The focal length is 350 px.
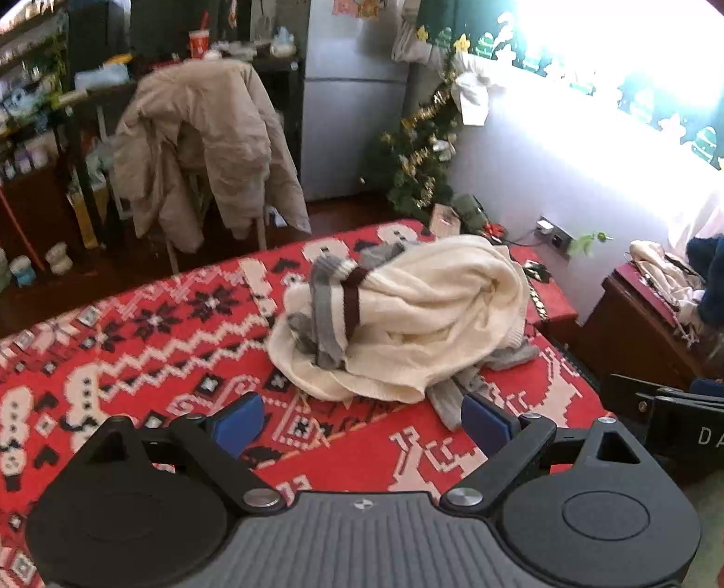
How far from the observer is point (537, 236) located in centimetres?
109.4

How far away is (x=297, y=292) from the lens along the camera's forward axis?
1.212 ft

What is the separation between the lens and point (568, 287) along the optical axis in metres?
1.023

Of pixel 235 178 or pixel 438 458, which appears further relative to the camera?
pixel 235 178

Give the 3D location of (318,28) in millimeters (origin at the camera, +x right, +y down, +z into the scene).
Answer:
(-176, -1071, 1067)

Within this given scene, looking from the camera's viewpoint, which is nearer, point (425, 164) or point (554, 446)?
point (554, 446)

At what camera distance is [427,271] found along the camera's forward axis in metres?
0.348

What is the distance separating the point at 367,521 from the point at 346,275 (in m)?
0.286

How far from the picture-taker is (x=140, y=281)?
1.153 metres

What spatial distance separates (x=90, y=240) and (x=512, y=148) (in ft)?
6.104

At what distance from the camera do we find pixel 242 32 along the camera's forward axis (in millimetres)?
1329

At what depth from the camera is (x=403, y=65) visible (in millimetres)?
1328

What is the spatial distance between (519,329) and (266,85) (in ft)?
4.651

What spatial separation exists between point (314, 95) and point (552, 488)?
1.515 meters

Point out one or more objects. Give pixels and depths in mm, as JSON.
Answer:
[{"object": "fridge", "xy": [351, 96], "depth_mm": 1338}, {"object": "crumpled cream knit sweater", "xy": [425, 318], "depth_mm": 329}, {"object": "beige jacket", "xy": [202, 137], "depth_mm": 777}, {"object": "red patterned tablecloth", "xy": [147, 337], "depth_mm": 359}]

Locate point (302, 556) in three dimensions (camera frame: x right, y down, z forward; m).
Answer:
(-0.010, 0.041, 0.042)

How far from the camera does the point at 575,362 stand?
704 mm

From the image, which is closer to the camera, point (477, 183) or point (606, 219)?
point (606, 219)
